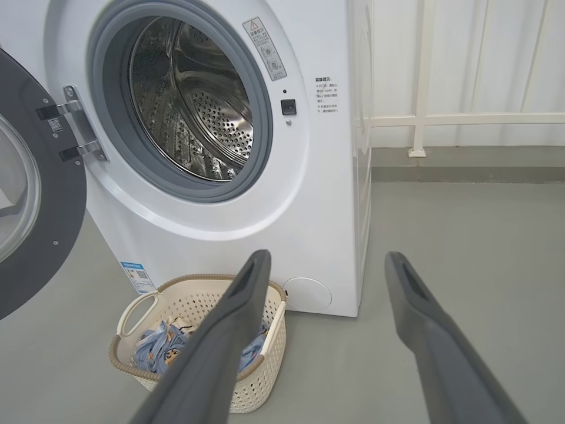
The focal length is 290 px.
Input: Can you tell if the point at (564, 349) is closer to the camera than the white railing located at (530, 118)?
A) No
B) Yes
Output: B) Yes
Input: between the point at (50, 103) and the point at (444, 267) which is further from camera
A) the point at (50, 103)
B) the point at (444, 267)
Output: B) the point at (444, 267)
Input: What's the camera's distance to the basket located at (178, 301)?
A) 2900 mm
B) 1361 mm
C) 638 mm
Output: C) 638 mm
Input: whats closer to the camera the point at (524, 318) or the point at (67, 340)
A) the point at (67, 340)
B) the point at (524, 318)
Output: B) the point at (524, 318)
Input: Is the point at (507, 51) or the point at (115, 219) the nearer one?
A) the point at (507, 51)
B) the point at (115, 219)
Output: B) the point at (115, 219)
